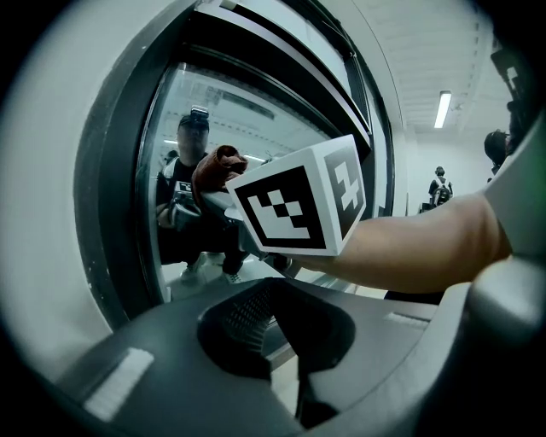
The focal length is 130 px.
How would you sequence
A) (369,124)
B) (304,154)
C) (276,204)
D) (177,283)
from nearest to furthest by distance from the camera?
(304,154), (276,204), (369,124), (177,283)

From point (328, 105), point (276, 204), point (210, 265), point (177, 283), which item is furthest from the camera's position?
point (210, 265)

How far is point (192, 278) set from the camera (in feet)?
2.588

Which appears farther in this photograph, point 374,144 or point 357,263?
point 374,144

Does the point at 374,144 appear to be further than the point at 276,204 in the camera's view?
Yes

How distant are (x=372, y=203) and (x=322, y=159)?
783 millimetres

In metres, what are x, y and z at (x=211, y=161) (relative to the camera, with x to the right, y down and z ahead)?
(-0.080, -0.070, 0.146)

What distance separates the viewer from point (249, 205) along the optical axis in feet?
0.339

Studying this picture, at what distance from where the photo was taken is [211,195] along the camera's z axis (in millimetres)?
156

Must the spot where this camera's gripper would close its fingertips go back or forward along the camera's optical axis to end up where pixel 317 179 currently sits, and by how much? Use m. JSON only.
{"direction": "back", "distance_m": 0.039}

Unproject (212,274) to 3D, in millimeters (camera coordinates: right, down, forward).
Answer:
(-475, 440, 884)

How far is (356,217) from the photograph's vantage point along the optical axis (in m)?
0.102

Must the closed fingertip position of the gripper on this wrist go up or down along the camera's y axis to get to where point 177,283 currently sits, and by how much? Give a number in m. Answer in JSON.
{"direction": "down", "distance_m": 0.398}

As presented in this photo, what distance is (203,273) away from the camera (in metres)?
0.871

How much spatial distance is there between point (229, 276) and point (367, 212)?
1031 millimetres

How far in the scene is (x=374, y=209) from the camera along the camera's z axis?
636 millimetres

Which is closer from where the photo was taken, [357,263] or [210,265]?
[357,263]

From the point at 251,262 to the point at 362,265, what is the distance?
1120 millimetres

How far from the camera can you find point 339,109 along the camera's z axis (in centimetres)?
35.9

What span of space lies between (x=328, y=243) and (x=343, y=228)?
1.7cm

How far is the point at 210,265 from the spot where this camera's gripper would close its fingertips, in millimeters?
1114

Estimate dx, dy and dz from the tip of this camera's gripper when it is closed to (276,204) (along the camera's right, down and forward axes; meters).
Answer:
(-0.006, -0.063, -0.017)

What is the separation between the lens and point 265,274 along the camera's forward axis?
3.176 feet

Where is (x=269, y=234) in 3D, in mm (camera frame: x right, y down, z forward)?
(-4, 15, 108)

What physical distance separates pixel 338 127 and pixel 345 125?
0.038 metres

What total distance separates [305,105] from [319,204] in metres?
0.491

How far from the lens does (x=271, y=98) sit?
349mm
